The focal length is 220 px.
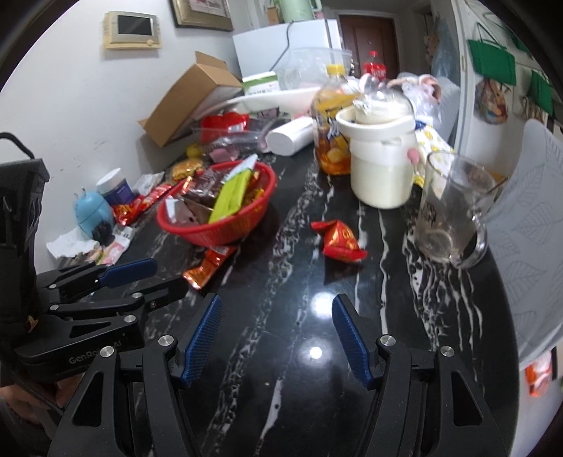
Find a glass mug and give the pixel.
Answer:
[454,211]

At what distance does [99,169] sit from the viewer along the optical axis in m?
0.383

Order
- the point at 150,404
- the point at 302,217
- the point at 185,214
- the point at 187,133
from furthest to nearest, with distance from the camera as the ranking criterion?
the point at 187,133 → the point at 302,217 → the point at 185,214 → the point at 150,404

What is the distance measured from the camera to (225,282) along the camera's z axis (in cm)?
24.6

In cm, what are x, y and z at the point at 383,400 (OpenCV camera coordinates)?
(2.9, 4.4, 4.2)

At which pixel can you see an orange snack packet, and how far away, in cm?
(208, 265), 24.9 cm

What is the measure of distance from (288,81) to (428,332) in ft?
2.521

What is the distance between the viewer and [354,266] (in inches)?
9.03

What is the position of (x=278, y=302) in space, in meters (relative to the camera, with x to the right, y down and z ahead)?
(0.002, 0.064, 0.216)

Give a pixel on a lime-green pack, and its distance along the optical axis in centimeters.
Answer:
(231, 197), 26.0 centimeters

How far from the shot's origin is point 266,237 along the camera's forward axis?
0.287 metres

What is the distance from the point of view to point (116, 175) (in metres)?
0.384

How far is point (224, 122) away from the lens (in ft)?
1.691

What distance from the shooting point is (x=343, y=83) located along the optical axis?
26.8cm

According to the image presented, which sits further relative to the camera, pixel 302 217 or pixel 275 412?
pixel 302 217

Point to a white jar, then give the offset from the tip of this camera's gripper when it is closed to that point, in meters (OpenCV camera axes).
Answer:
(382, 158), offset (0.124, -0.133, 0.093)

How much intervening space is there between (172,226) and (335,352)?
240 mm

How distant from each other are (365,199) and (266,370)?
250 millimetres

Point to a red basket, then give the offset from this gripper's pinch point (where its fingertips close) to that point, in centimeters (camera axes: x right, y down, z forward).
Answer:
(211, 236), offset (-7.9, -4.1, 12.2)

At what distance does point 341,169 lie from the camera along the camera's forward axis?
36.0 cm

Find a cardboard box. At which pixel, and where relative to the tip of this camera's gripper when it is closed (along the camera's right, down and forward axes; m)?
[190, 98], offset (-0.203, -0.367, 0.270)

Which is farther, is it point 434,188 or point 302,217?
point 302,217

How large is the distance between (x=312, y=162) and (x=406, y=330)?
0.359 metres
